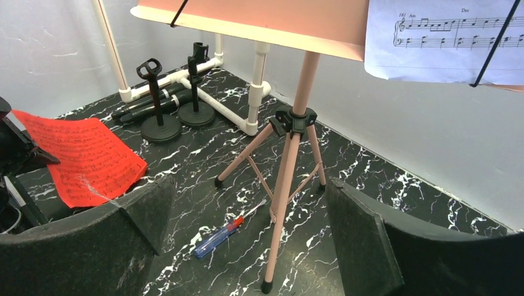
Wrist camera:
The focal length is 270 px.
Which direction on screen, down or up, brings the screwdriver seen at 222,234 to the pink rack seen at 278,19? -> up
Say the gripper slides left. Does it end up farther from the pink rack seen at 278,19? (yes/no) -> Yes.
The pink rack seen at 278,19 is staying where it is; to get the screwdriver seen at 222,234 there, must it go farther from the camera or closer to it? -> closer
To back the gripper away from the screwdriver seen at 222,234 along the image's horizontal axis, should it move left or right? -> right
